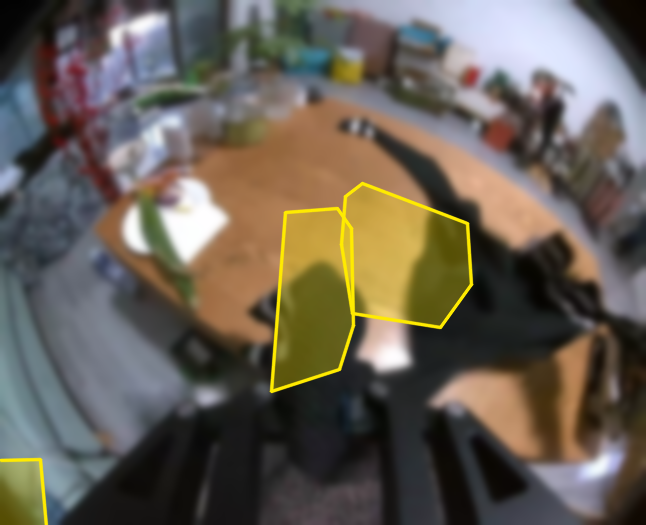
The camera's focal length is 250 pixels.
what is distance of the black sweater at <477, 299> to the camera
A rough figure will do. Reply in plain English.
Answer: 31 cm.
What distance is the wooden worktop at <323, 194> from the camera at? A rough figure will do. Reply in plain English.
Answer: That's 39 cm.
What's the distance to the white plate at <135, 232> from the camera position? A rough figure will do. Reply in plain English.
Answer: Around 30 cm.
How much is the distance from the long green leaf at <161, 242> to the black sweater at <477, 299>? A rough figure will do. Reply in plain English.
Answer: Straight line: 46 cm.
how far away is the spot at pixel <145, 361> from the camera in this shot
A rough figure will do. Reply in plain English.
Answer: It's about 58 cm away.
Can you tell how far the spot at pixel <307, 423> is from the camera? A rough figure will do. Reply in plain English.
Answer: It's 7 cm away.
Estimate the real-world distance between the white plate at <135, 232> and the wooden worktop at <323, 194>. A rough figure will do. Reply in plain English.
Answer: Around 32 cm.
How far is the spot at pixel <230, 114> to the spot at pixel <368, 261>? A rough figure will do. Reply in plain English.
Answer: 38 cm
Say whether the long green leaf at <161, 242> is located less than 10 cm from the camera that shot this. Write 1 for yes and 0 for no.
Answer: 0
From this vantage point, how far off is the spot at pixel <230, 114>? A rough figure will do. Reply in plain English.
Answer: Somewhere near 37 cm.
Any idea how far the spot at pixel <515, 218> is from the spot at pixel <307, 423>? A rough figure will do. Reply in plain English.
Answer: Straight line: 63 cm.
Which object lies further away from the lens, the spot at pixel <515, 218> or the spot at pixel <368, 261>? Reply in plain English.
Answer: Looks like the spot at pixel <515, 218>.
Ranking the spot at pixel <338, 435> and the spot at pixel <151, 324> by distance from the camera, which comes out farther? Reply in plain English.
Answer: The spot at pixel <151, 324>.
